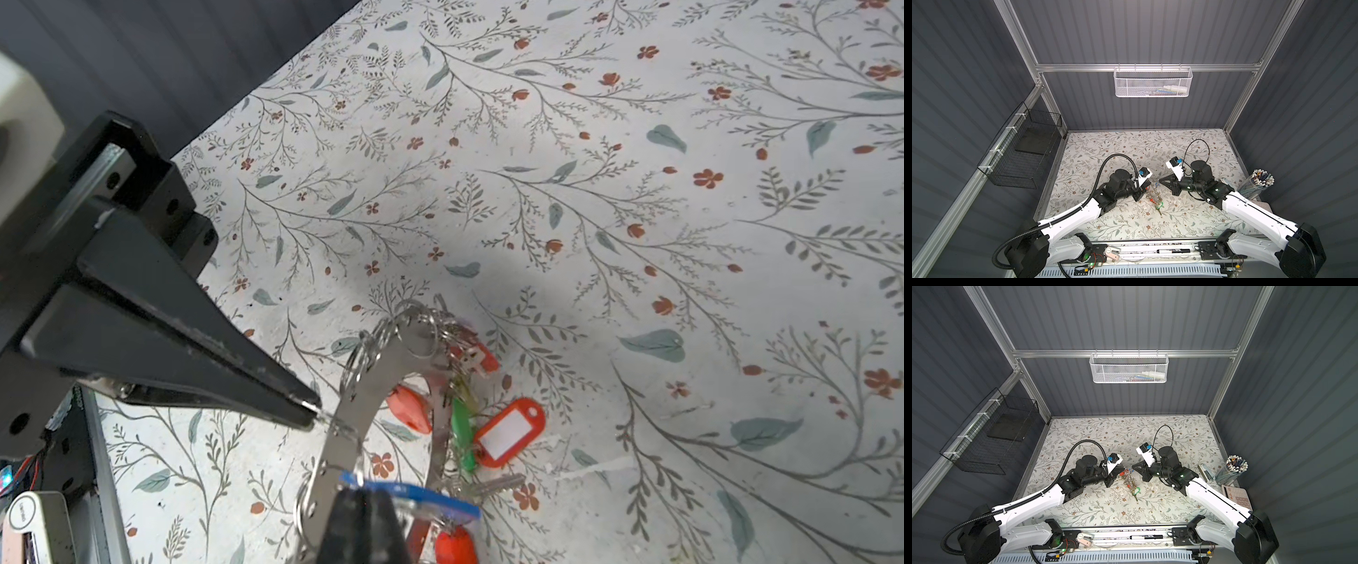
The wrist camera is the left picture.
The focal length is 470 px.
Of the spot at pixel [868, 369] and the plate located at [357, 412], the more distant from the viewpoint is the spot at pixel [868, 369].
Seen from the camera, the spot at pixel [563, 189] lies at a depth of fifteen inches.
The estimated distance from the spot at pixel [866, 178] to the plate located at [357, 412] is fourteen inches.
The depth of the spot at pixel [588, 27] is nineteen inches.
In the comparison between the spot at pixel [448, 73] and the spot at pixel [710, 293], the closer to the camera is the spot at pixel [710, 293].
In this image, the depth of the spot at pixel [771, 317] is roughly twelve inches.
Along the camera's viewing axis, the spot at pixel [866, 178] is thirteen inches out.
